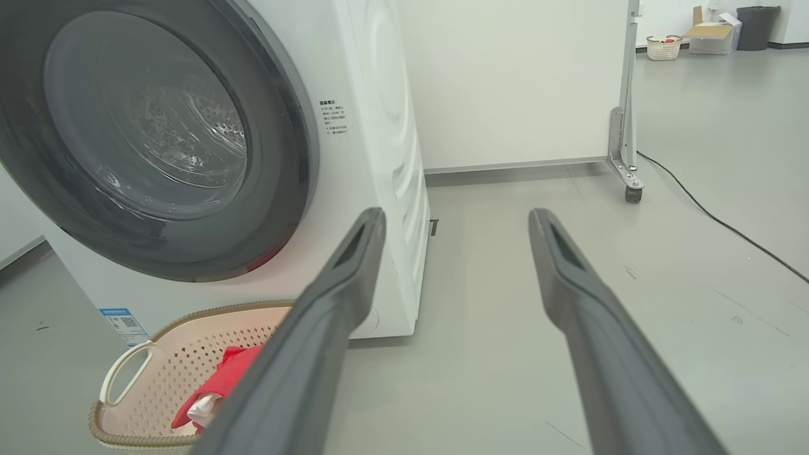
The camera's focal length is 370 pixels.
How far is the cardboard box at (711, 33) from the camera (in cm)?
268.8
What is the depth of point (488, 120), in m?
1.094
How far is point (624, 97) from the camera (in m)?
1.043
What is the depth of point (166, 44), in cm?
41.3
